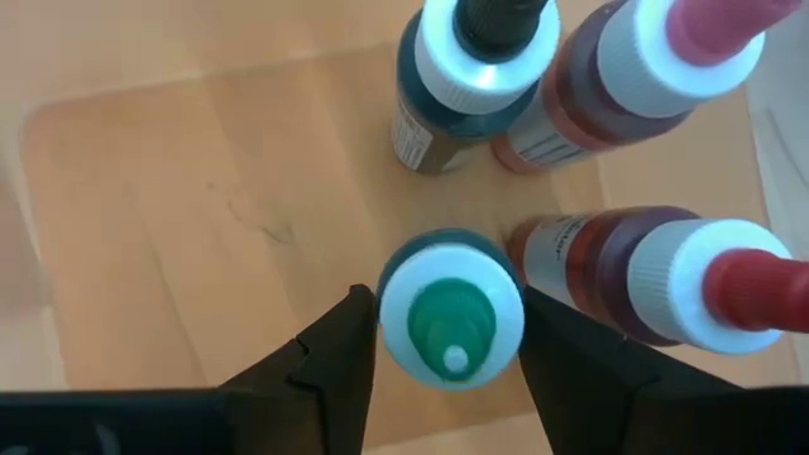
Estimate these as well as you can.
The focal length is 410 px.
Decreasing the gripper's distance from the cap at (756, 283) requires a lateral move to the right.
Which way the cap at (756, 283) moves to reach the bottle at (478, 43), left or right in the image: left.
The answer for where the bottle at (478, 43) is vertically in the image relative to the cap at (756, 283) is up.
